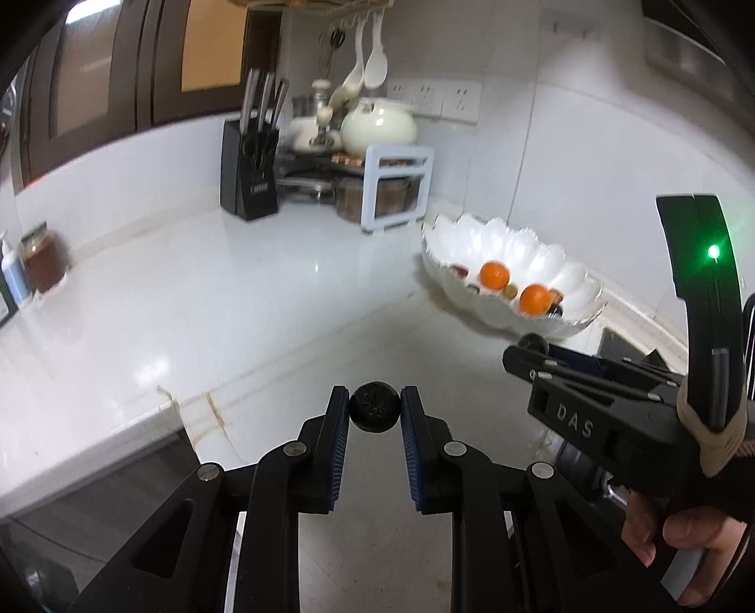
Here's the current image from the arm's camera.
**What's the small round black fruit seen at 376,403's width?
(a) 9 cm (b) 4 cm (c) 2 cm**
c

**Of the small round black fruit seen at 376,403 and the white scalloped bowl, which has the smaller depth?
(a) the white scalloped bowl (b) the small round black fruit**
b

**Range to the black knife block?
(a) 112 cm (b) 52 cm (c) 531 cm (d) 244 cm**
b

